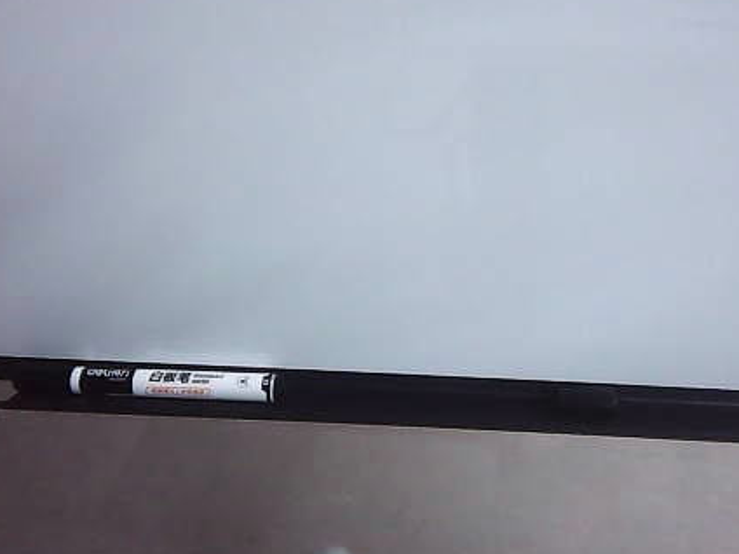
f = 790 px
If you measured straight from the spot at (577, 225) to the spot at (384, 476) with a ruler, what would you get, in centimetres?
Approximately 103.1 cm.
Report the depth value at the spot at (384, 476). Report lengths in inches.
Approximately 52.9 in.
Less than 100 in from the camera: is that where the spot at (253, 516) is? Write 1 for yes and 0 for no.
1
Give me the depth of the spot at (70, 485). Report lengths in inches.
Close to 54.2 in.
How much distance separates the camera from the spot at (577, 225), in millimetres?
Somewhere near 383 mm.
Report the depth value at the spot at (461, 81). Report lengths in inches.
Around 13.9 in.
